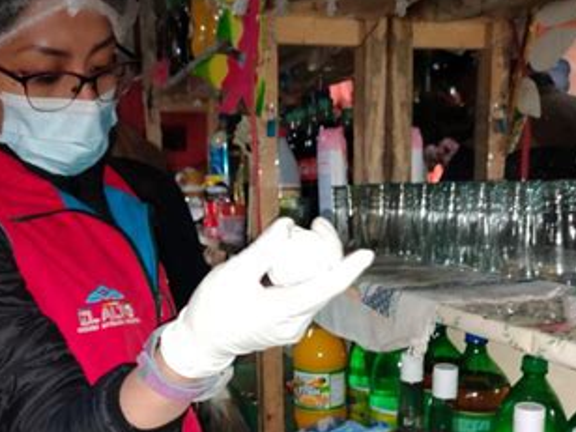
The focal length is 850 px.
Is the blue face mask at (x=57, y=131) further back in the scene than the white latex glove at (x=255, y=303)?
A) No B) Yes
B
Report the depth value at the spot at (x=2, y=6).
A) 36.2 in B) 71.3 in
A
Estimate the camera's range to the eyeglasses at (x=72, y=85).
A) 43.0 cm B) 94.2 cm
B
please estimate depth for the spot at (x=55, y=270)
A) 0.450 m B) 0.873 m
B
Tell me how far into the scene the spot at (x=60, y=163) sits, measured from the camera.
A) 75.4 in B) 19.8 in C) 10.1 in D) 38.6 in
D
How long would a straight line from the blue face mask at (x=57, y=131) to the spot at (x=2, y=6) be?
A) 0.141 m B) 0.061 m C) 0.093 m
A
